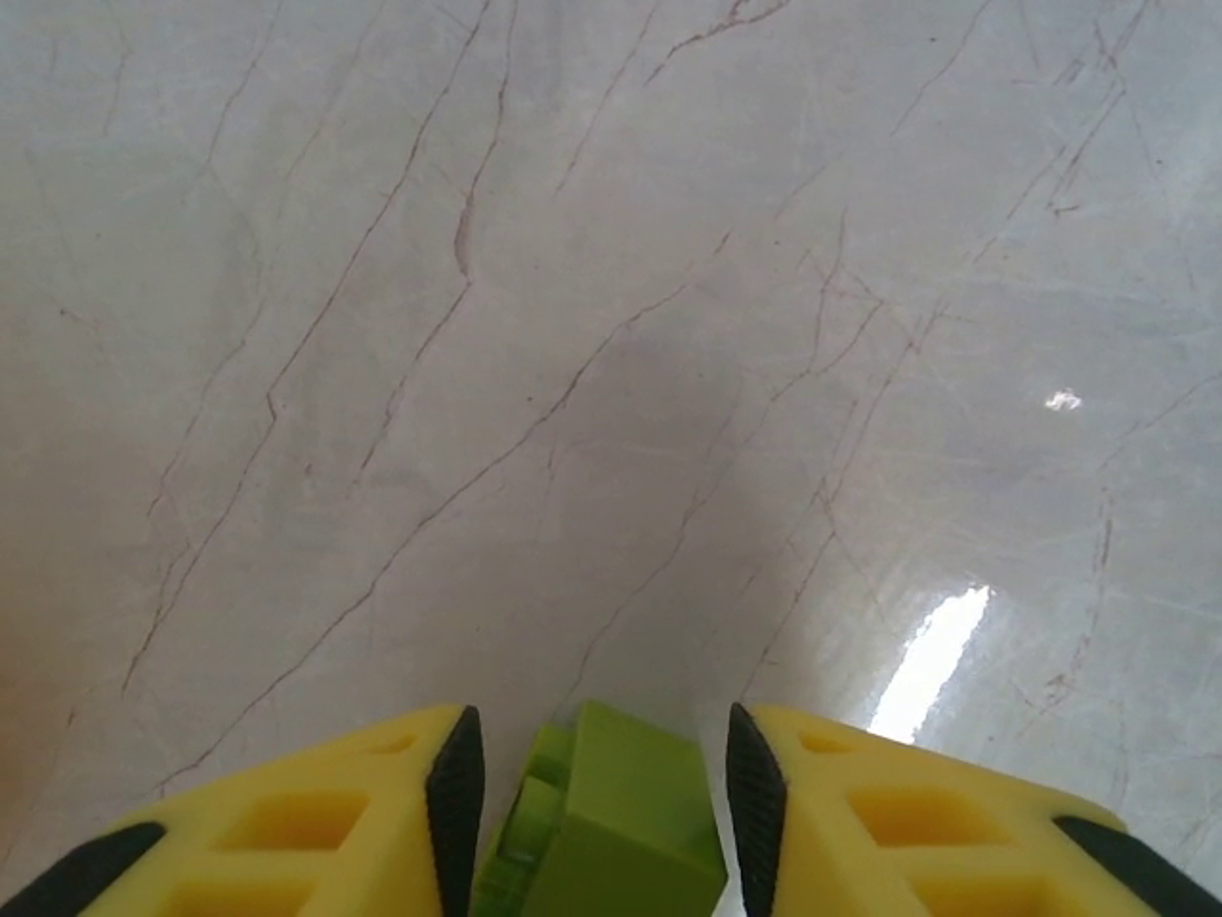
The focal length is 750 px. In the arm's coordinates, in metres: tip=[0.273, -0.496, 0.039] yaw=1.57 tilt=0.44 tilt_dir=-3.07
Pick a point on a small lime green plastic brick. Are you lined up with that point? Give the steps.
Small lime green plastic brick: at (608, 822)
Where the gripper would land: (606, 744)
Gap right in the picture ≈ 0.000 m
Gap up in the picture ≈ -0.004 m
Picture right, in the arm's axes = (cos(yaw), sin(yaw)) = (cos(1.57), sin(1.57)) = (0.001, 1.000)
Picture up, in the arm's axes = (-sin(yaw), cos(yaw)) = (-1.000, 0.001)
Move = gap right · picture right + gap up · picture up = 0.000 · (0.001, 1.000) + (-0.004) · (-1.000, 0.001) = (0.004, 0.000) m
Goal = tip + move = (0.273, -0.496) + (0.004, 0.000) = (0.277, -0.496) m
Distance to move = √(0.004² + 0.000²) = 0.004 m
Lined up (within 0.02 m)? 0.004 < 0.02, so yes
